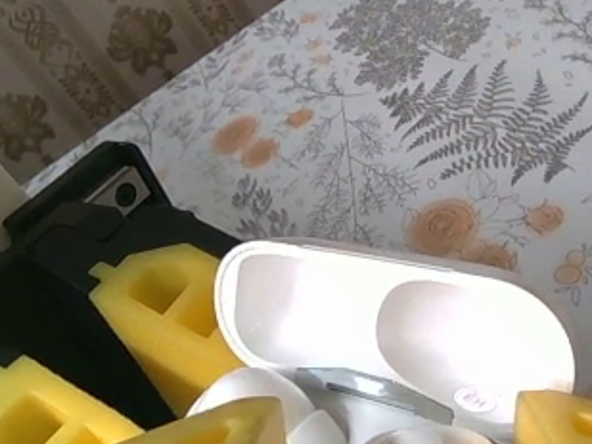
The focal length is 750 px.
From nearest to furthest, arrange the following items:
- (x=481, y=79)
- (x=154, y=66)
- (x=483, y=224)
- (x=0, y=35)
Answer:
(x=483, y=224)
(x=481, y=79)
(x=0, y=35)
(x=154, y=66)

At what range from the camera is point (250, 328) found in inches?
4.93

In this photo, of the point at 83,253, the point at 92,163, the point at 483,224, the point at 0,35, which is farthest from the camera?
the point at 0,35

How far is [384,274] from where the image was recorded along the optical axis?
4.23 inches

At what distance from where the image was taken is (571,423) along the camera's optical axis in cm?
8.0

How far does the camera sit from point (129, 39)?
0.727 metres

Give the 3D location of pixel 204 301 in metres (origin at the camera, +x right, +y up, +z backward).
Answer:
(-0.017, -0.014, -0.145)

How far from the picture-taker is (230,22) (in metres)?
0.758

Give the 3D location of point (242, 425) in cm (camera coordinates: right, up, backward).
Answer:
(-0.6, -2.2, -8.5)

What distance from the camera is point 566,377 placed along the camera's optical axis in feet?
0.304

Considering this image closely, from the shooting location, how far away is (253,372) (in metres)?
0.120

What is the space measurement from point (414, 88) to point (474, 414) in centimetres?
42.1

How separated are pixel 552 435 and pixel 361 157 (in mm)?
409

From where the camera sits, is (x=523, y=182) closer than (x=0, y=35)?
Yes

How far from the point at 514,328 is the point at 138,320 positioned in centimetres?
7.5

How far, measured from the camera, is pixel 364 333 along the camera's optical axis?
11.0cm

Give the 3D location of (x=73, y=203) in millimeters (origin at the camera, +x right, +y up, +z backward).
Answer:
(-48, 4, -172)

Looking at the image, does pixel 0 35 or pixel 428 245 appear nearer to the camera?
pixel 428 245

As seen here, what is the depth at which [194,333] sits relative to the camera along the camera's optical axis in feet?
0.467

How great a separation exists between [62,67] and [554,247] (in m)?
0.519

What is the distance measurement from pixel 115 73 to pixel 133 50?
2.8 centimetres

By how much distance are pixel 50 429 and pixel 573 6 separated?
0.451m

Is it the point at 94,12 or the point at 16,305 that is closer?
the point at 16,305
